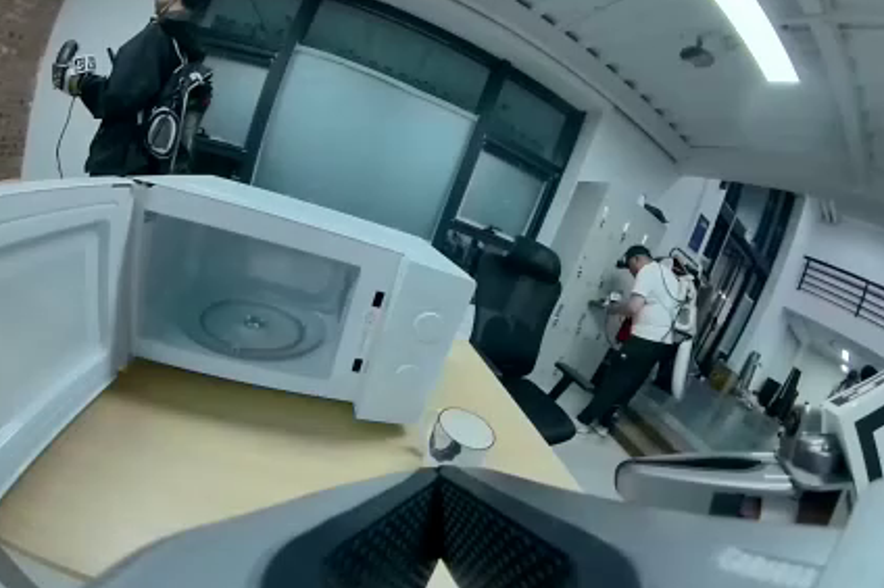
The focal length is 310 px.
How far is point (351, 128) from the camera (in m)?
2.218
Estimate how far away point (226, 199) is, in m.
0.310
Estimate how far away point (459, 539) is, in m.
0.090
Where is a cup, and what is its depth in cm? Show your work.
Pixel: (463, 436)
Opposite edges: (429, 435), (494, 439)
Size in the image = sqrt((494 - 429)^2 + (439 - 435)^2) = 65 px
True size: about 8.0 cm
Distance = focal length * true size / size in the image = 310 * 8.0 / 65 = 38.2 cm
